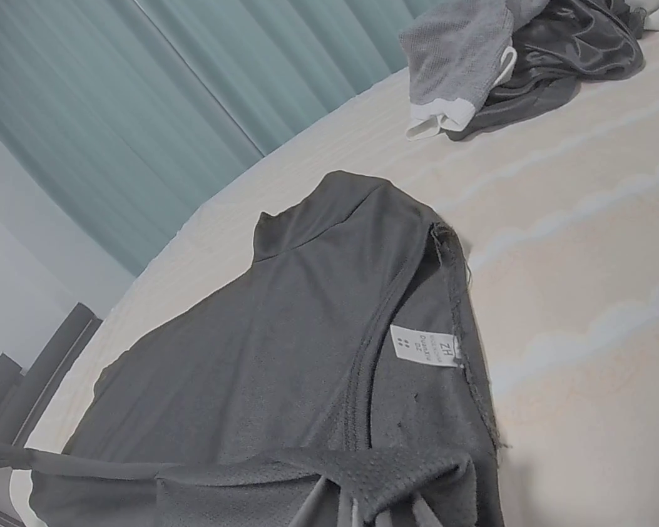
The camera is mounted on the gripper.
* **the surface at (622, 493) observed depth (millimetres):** 60
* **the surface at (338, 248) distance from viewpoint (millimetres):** 282
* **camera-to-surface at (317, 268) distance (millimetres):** 279
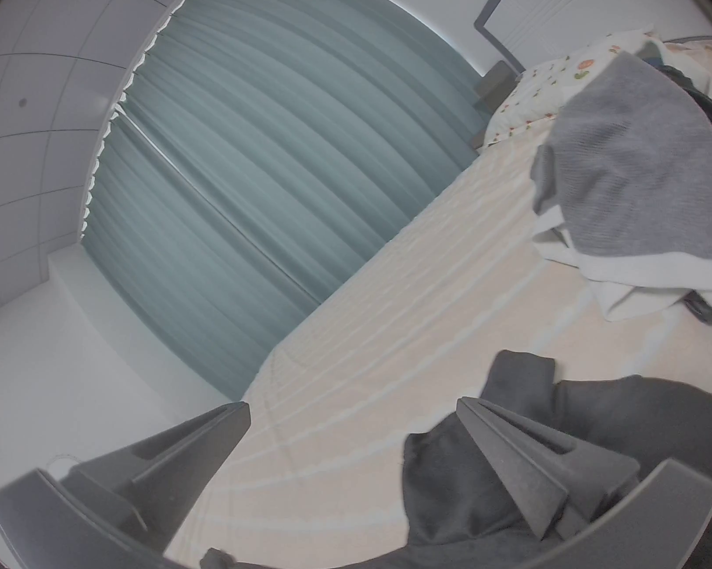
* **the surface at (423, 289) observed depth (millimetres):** 422
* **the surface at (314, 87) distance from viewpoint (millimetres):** 1017
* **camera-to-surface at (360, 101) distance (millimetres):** 1043
